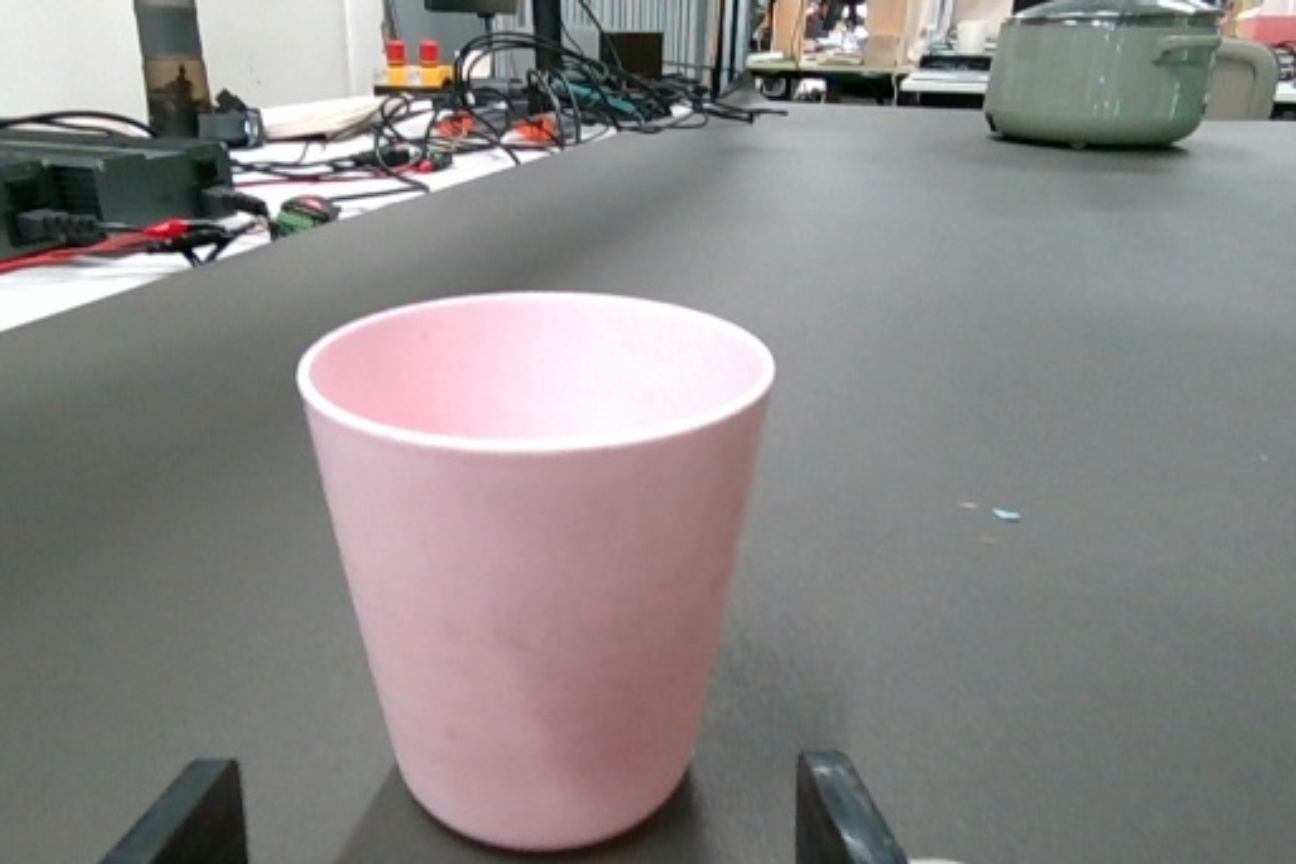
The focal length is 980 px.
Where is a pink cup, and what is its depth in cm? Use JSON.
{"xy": [539, 456], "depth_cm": 12.6}
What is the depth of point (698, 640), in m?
0.161
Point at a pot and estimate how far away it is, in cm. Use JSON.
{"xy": [1100, 66], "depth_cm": 108.0}
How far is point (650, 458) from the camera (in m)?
0.130
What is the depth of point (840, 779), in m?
0.140
